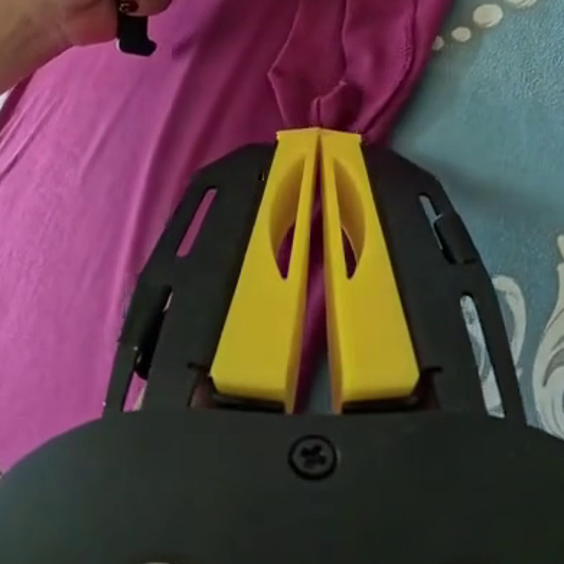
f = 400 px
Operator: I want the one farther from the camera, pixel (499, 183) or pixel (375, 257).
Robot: Pixel (499, 183).
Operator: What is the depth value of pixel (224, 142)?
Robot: 205 millimetres.
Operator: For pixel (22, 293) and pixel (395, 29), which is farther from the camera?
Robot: Pixel (22, 293).
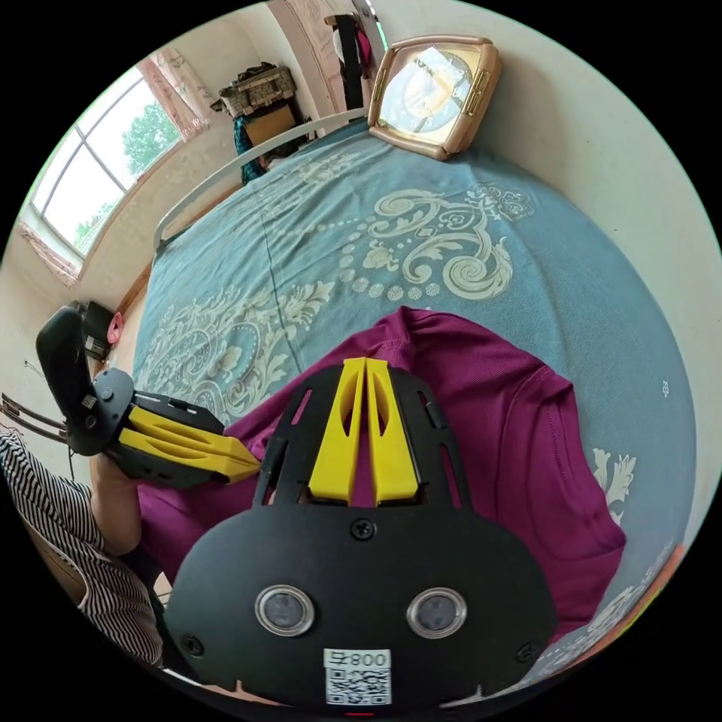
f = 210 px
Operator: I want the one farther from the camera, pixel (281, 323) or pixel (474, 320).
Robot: Pixel (281, 323).
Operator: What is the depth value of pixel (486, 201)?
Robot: 199 millimetres.
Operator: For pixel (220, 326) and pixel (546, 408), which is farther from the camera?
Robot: Pixel (220, 326).
